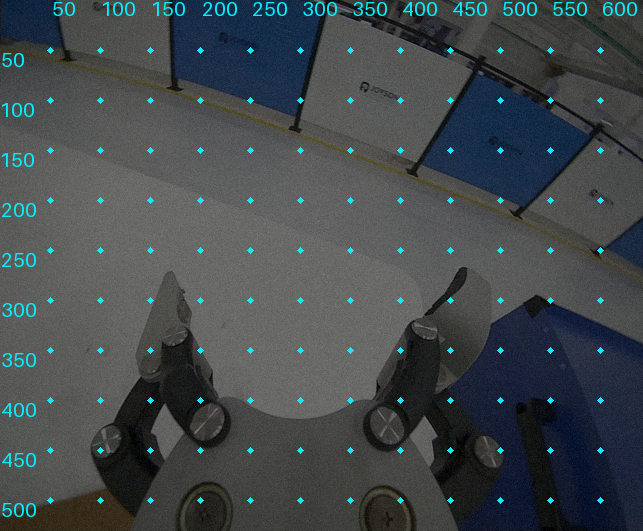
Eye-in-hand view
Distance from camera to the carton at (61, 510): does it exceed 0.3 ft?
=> Yep.
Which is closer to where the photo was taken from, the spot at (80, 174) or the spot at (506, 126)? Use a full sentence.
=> From the camera's viewpoint, the closer of the spot at (80, 174) and the spot at (506, 126) is the spot at (80, 174).
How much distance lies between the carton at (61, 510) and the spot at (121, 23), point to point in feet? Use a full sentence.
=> A string stretched from the carton at (61, 510) to the spot at (121, 23) would measure 11.8 ft.
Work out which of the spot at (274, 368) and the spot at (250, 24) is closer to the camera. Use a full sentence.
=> When the spot at (274, 368) and the spot at (250, 24) are compared by distance to the camera, the closer is the spot at (274, 368).
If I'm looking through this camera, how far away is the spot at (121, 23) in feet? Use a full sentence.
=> From the viewpoint of this photo, the spot at (121, 23) is 7.1 ft away.
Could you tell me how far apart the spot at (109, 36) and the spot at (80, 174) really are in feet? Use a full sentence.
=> The actual distance between the spot at (109, 36) and the spot at (80, 174) is close to 10.4 ft.
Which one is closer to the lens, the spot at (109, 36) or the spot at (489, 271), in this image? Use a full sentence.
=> Between the spot at (109, 36) and the spot at (489, 271), the lens is nearest to the spot at (489, 271).
